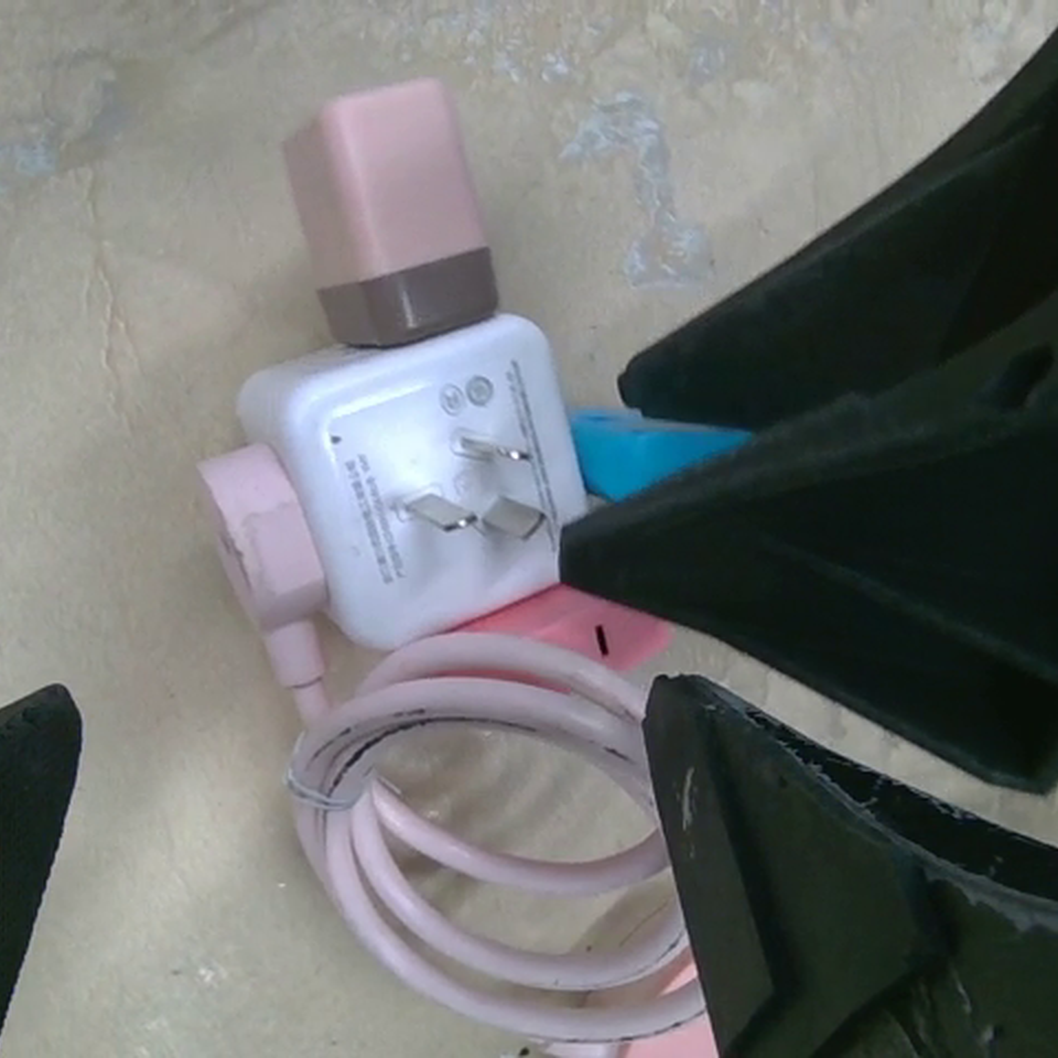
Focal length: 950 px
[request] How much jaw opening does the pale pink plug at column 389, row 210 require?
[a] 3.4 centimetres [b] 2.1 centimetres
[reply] [a]
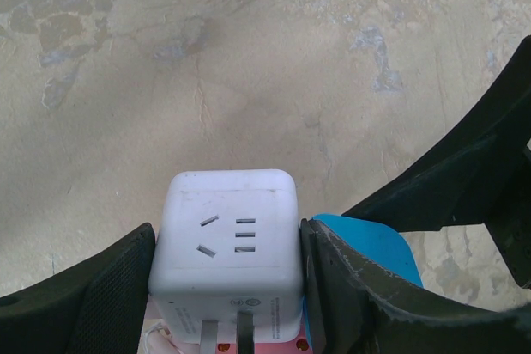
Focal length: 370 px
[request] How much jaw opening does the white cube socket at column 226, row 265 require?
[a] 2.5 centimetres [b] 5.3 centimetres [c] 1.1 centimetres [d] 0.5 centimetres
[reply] [b]
